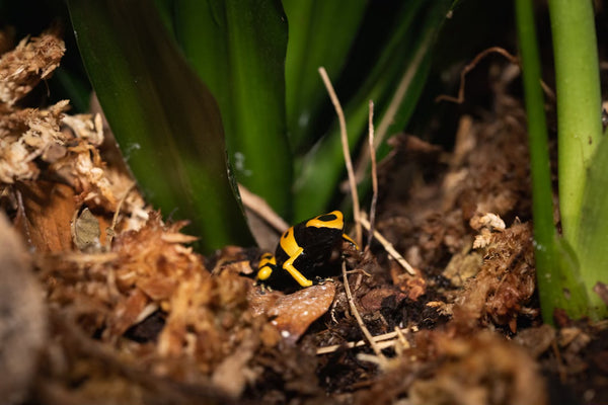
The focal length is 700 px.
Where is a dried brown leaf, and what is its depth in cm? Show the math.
Position in the image: (301, 310)
Edge pixels: (277, 328), (334, 285)
Size in pixels = √((334 − 277)² + (328 − 285)²) = 71 px
Actual size ≈ 2.0 cm
Distance = focal length × actual size ÷ size in pixels = 700 × 2.0 ÷ 71 = 19.7 cm
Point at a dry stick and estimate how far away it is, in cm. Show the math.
Position in the image: (344, 149)
Edge pixels: (321, 66), (360, 244)
Size in pixels = √((360 − 321)² + (244 − 66)²) = 182 px
Actual size ≈ 5.8 cm
Distance = focal length × actual size ÷ size in pixels = 700 × 5.8 ÷ 182 = 22.3 cm
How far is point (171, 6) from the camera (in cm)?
20.6
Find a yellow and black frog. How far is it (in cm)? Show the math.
Position in the image: (304, 252)
Edge pixels: (262, 284), (344, 222)
Size in pixels = √((344 − 262)² + (284 − 222)²) = 103 px
Actual size ≈ 3.2 cm
Distance = focal length × actual size ÷ size in pixels = 700 × 3.2 ÷ 103 = 21.7 cm
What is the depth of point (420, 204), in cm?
26.0
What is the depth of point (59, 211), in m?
0.21
